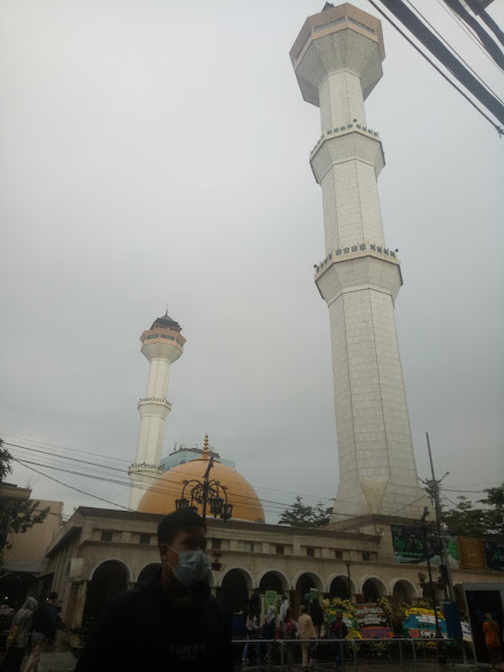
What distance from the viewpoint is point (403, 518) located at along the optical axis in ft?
83.7

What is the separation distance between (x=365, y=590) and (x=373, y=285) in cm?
1790

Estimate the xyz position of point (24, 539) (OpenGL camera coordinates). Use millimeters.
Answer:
(-19107, -17042, -40469)

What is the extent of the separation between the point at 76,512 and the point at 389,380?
733 inches

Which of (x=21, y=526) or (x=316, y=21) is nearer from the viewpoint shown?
(x=21, y=526)

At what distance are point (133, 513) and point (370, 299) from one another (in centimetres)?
1925

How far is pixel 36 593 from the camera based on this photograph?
33.0 m

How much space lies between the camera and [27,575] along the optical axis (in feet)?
91.7

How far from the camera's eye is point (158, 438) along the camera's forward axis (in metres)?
44.6

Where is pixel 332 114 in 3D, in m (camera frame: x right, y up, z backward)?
(6.28, 17.36, -37.88)

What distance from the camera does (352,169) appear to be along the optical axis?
116 ft

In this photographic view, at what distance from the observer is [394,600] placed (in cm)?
2325

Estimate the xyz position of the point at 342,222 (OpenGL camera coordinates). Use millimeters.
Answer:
(6321, 7970, -33844)

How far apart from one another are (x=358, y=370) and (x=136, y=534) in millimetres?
16077

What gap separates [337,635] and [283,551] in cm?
1016

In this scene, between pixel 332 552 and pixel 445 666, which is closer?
pixel 445 666

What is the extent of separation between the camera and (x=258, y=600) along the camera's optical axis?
52.1ft

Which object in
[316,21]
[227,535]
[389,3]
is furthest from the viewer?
[316,21]

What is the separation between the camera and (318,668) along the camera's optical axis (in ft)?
37.1

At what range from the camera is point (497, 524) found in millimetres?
34125

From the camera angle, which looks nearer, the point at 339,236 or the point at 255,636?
the point at 255,636

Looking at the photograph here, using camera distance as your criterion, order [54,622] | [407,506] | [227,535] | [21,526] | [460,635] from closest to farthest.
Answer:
[54,622]
[460,635]
[227,535]
[407,506]
[21,526]

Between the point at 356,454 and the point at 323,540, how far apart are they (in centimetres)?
584
